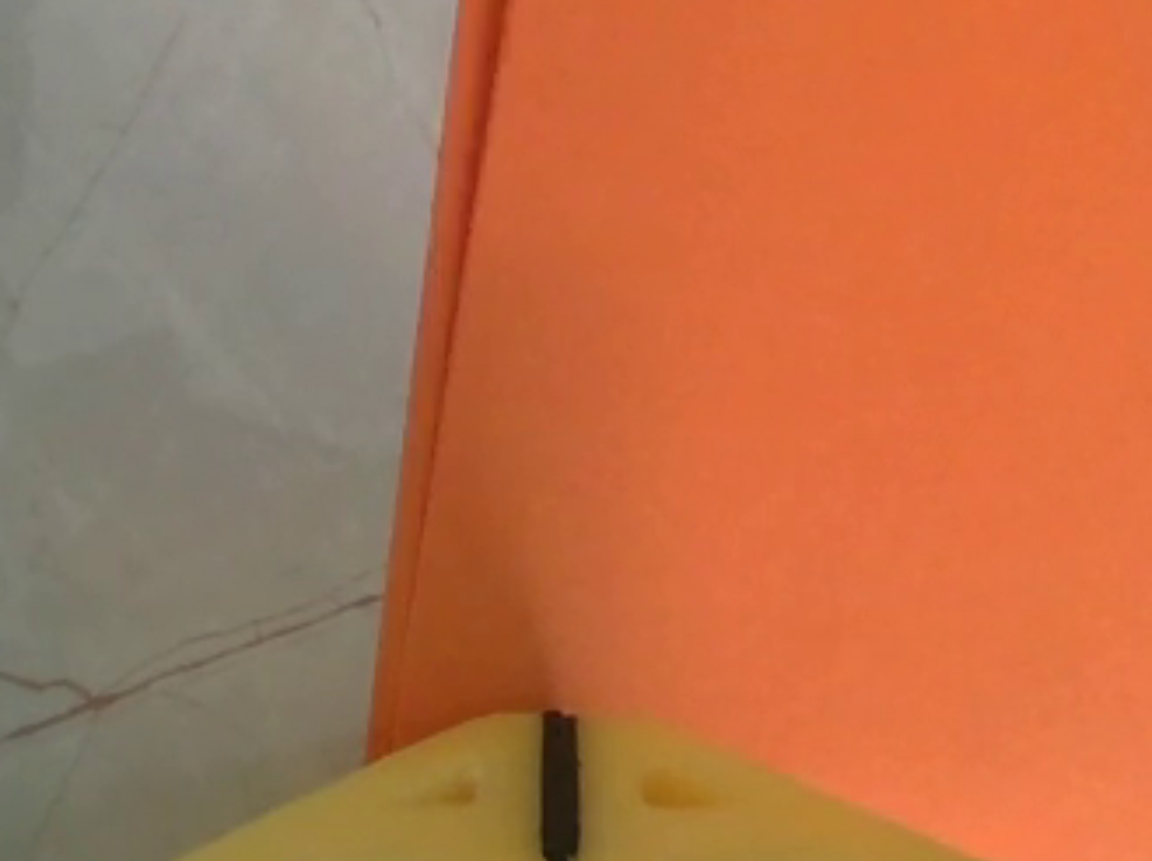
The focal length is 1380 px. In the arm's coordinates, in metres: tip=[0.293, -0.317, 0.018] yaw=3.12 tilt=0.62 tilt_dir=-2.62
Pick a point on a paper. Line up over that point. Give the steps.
Paper: pixel (957, 131)
Spot straight below the gripper: (552, 785)
Offset right in the image ~ 0.034 m
Offset up in the image ~ 0.044 m
Image right, in the arm's axes = (cos(yaw), sin(yaw)) = (cos(3.12), sin(3.12)) = (-1.000, 0.022)
Image up, in the arm's axes = (-sin(yaw), cos(yaw)) = (-0.022, -1.000)
Move = offset right * image right + offset up * image up = 0.034 * (-1.000, 0.022) + 0.044 * (-0.022, -1.000) = (-0.035, -0.043) m
Goal = tip + move = (0.293, -0.317) + (-0.035, -0.043) = (0.258, -0.360) m
Length of the move = sqrt((-0.035)**2 + (-0.043)**2) = 0.055 m
Lined up before the move (within 0.02 m)? 0.055 >= 0.02, so no
